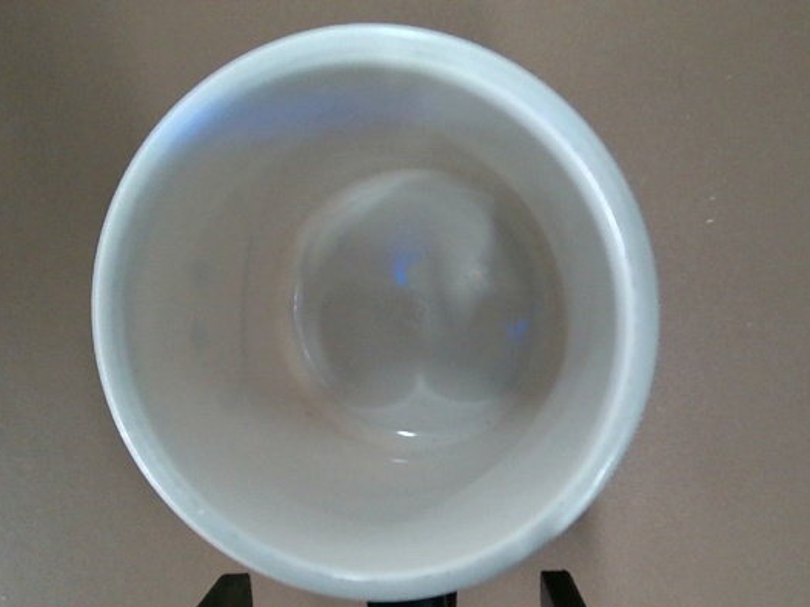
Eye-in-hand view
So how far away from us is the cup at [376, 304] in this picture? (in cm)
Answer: 18.3 cm
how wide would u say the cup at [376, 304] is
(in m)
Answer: 0.099 m
